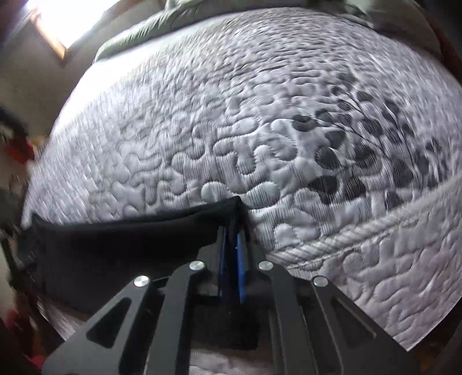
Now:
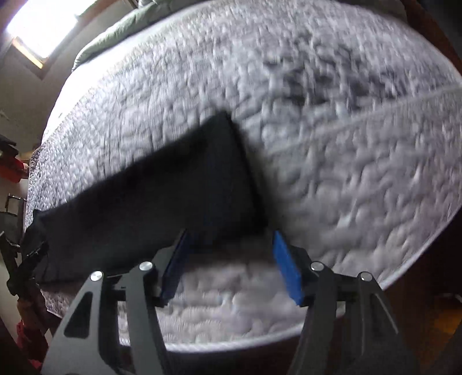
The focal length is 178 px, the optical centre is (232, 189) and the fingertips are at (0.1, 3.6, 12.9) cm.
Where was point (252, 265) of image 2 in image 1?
[234, 358]
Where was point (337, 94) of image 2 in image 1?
[378, 180]
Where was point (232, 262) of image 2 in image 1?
[216, 353]
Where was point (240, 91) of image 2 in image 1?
[257, 165]
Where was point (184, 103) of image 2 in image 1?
[185, 163]
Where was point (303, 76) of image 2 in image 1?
[340, 148]
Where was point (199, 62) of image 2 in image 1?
[212, 99]
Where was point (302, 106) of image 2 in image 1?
[331, 202]
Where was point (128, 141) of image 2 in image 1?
[121, 188]
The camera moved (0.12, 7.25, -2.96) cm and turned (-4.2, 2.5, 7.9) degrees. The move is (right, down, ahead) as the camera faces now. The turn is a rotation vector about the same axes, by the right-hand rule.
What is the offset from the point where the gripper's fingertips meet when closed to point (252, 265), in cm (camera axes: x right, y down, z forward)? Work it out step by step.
In image 1: (234, 358)
Lens distortion: too large to triangulate
Depth ≈ 13.8 cm
Right of the camera ≈ 1.7 cm
Down from the camera ≈ 6.3 cm
Offset = (right, down, depth) - fingertips = (1.7, 6.3, 13.8) - (0.1, 3.6, 12.9) = (1.6, 2.7, 0.9) cm
Between the fingers? no
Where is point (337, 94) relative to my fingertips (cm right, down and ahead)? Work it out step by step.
In image 1: (378, 180)
Lens distortion: too large to triangulate
Depth ≈ 14.7 cm
Right of the camera ≈ 11.5 cm
Down from the camera ≈ -10.3 cm
Offset = (right, down, depth) - fingertips = (11.5, -10.3, 14.7) - (0.1, 3.6, 12.9) = (11.4, -13.9, 1.8) cm
Between the fingers? no
